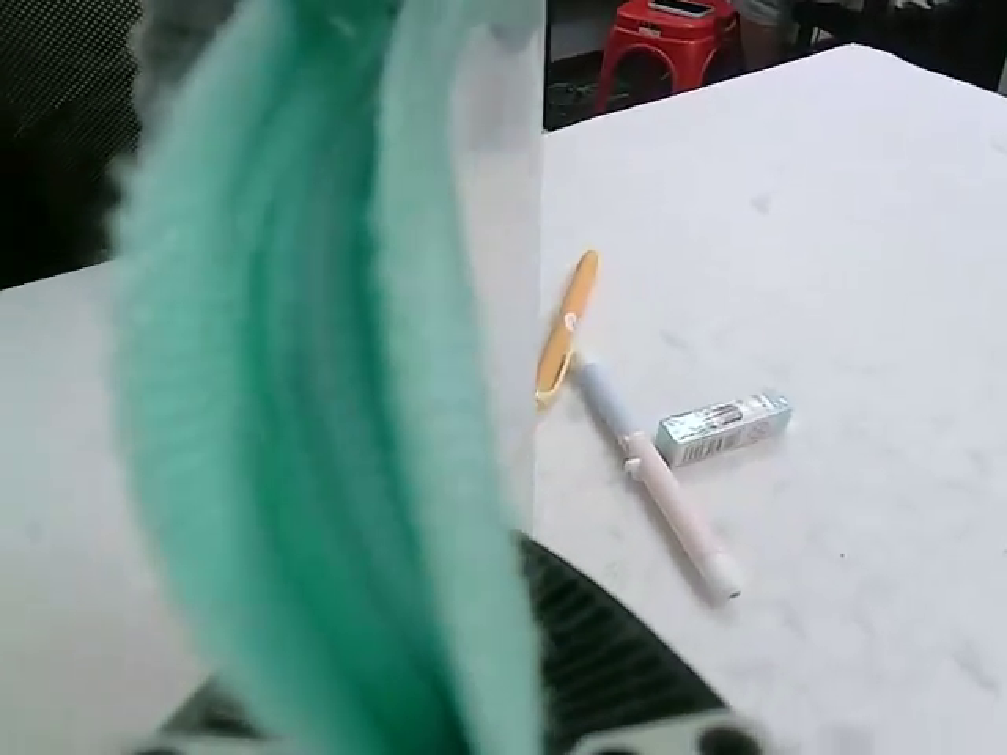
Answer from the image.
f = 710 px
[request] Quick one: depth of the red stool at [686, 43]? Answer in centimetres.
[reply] Its depth is about 178.5 cm.
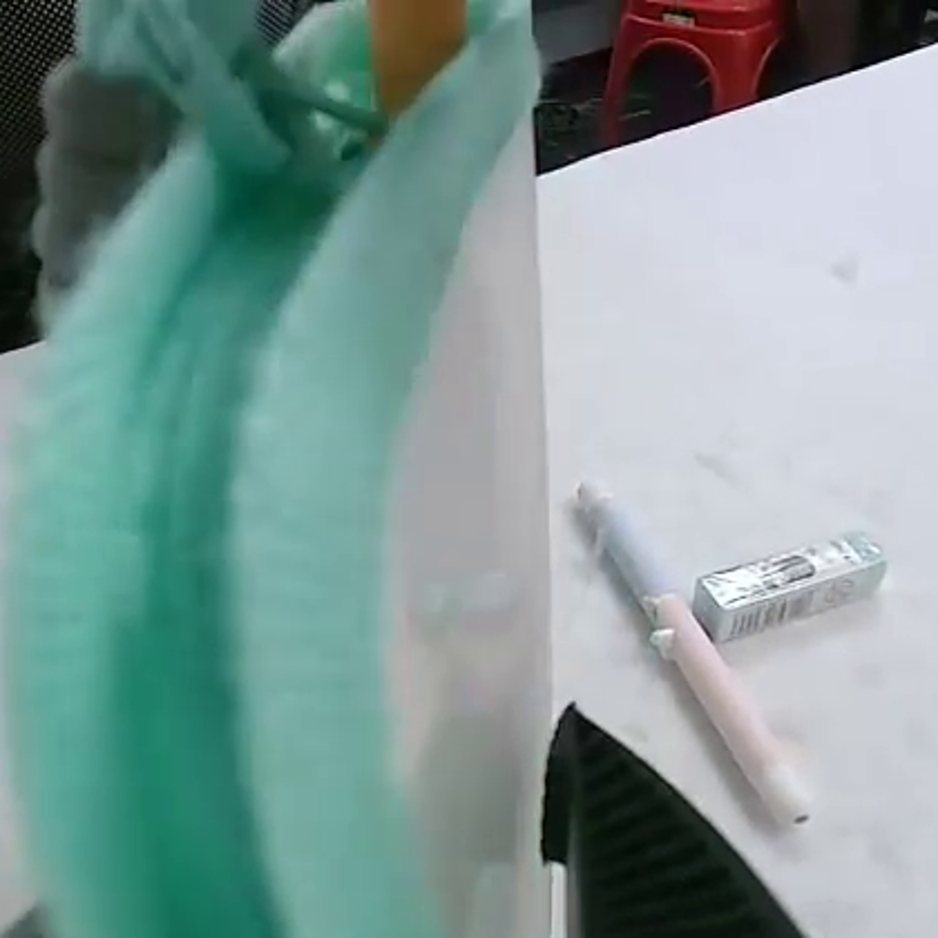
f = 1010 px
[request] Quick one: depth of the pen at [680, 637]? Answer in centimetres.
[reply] Its depth is about 30.8 cm.
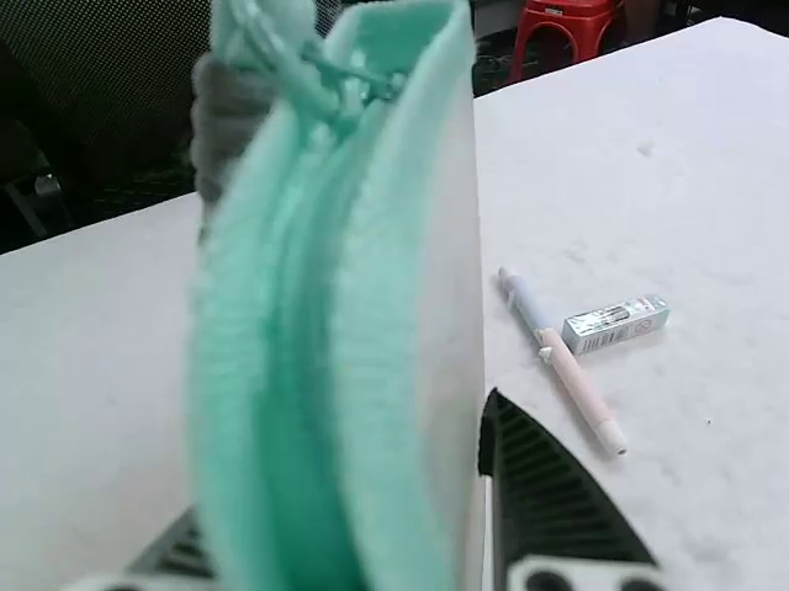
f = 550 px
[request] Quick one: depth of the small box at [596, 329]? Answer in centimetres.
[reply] Its depth is about 31.1 cm.
